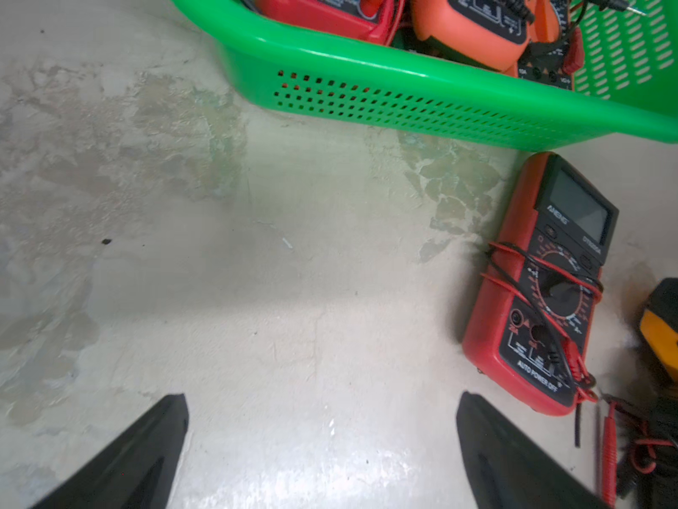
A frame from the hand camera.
### Where's the green basket at <649, 78> relative to the claw, left or right?
From what I can see, right.

### From the jaws, how far left or right is the dark multimeter at <562, 218>, in cm?
Roughly 19.2 centimetres right for the dark multimeter at <562, 218>.

### I need the approach-axis distance from the fingertips to the green basket at <649, 78>. Answer in cm.
Around 19.0 centimetres forward.

